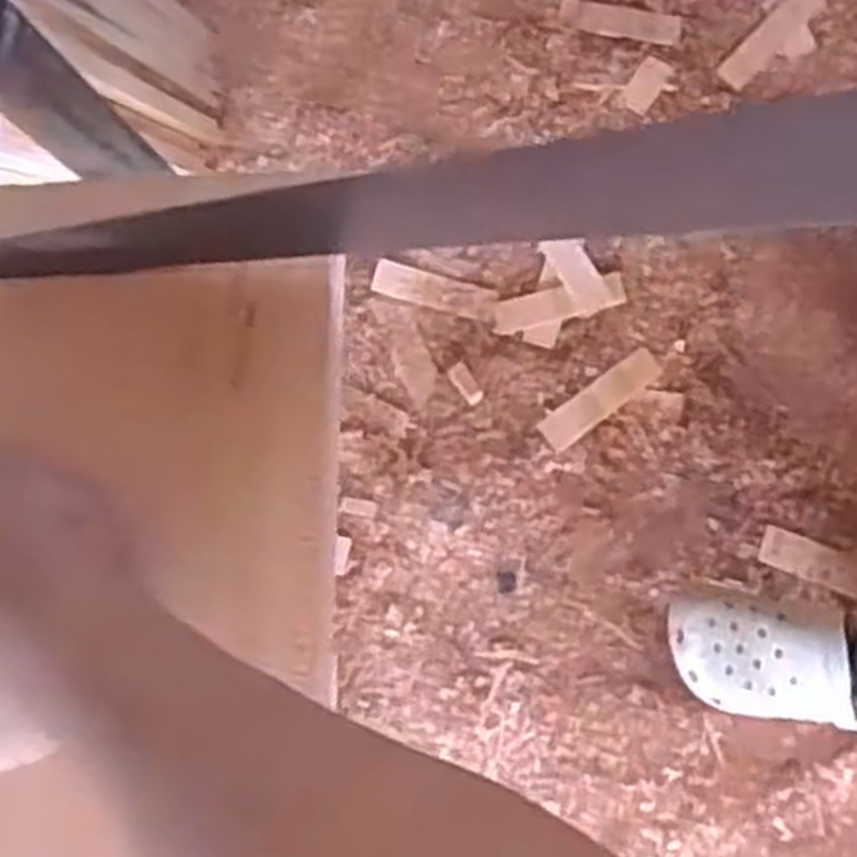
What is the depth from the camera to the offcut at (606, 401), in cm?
127.1
